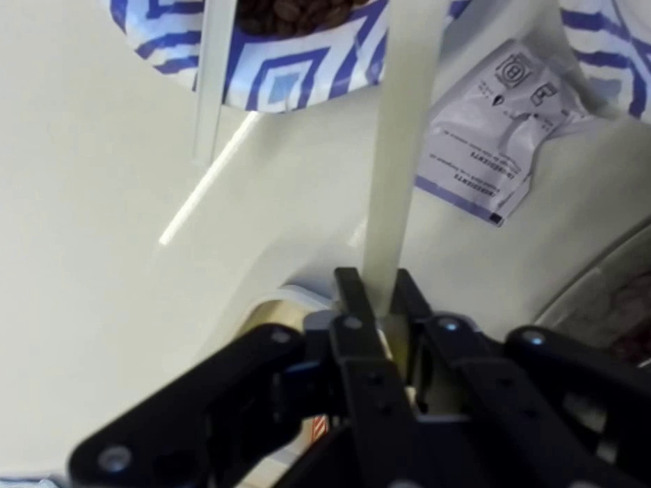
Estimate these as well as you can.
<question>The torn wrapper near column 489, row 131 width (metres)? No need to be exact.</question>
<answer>Best guess: 0.07m.</answer>
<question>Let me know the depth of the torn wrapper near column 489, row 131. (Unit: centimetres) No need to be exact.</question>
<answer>Somewhere near 22cm.</answer>
